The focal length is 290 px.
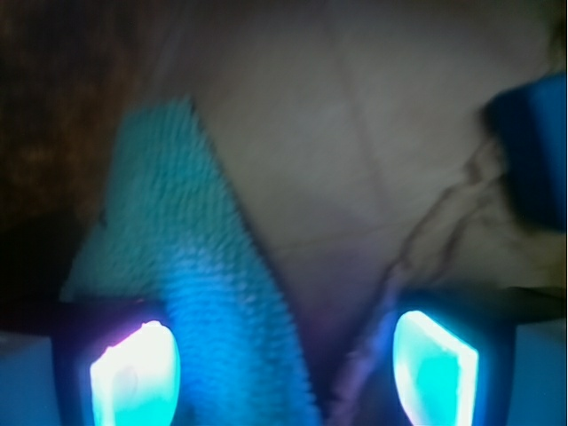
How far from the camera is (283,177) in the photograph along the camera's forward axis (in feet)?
0.260

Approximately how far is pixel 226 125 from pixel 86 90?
0.154 feet

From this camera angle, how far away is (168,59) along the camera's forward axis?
0.082m

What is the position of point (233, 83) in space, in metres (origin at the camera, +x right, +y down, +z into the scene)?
(-0.010, -0.037, 0.080)

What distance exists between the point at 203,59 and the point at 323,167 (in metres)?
0.045

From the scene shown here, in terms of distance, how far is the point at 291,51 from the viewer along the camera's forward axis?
0.254 feet

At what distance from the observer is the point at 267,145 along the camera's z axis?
79mm

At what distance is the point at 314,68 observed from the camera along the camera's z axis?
7.7 cm

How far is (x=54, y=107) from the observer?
87mm

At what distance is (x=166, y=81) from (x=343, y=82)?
5.0 centimetres

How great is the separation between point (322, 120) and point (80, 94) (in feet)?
0.244

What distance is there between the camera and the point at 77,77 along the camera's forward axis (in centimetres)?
8.6

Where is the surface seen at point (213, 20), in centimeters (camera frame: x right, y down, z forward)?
(-1.6, -5.6, 8.0)

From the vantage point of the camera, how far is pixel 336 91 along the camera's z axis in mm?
76

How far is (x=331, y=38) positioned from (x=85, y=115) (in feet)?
0.247

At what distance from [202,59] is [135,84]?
0.022 m

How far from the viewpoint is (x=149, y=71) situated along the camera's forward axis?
8.3 centimetres

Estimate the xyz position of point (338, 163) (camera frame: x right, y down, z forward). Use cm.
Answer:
(1.8, -1.4, 7.7)
